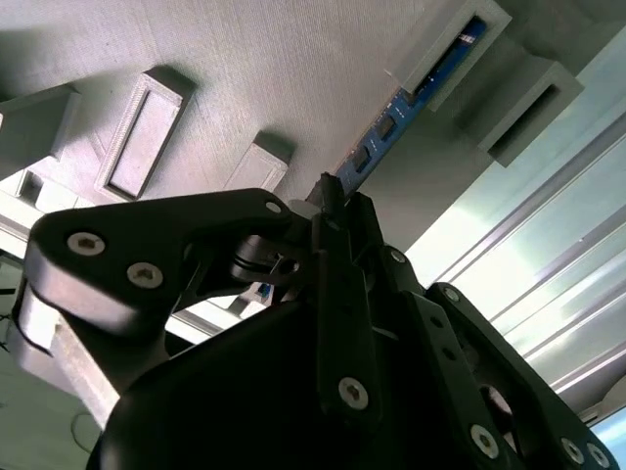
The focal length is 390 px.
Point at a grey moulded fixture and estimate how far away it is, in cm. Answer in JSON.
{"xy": [161, 93], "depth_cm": 14.4}
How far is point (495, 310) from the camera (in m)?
0.216
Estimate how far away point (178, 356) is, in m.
0.069
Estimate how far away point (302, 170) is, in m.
0.170
